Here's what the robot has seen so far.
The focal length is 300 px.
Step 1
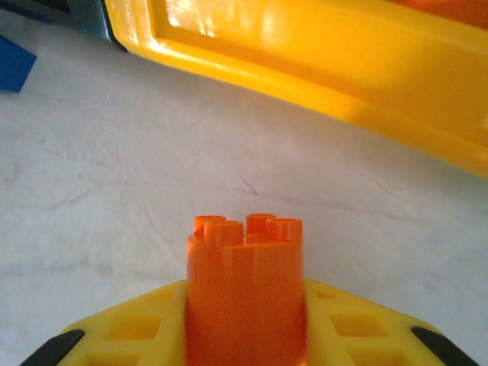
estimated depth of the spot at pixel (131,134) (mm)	124
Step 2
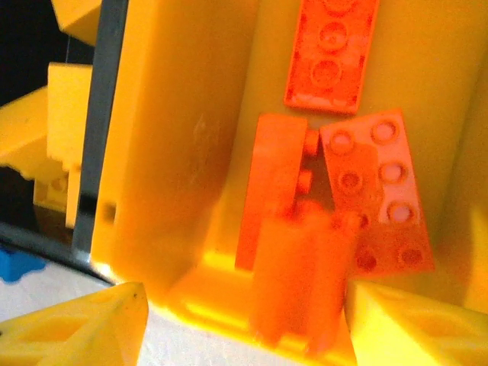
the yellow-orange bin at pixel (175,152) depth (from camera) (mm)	106
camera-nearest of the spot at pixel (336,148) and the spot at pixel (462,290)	spot at pixel (462,290)
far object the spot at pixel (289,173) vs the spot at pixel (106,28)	spot at pixel (289,173)
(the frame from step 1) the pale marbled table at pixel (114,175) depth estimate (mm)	125
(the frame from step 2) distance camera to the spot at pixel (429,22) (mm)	124
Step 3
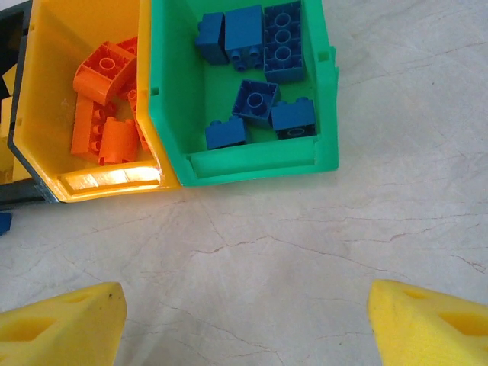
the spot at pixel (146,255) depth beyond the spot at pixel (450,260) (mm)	68
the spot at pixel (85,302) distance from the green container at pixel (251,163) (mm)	160
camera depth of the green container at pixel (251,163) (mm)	222
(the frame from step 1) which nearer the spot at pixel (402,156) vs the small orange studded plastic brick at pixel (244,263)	small orange studded plastic brick at pixel (244,263)
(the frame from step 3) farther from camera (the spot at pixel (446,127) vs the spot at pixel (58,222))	spot at pixel (58,222)
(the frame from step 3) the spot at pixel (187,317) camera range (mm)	248
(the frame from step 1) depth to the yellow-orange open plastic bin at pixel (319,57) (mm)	71
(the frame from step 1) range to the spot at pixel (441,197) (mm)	100
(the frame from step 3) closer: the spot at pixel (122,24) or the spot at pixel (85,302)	spot at pixel (85,302)
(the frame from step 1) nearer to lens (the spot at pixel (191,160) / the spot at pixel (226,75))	spot at pixel (226,75)
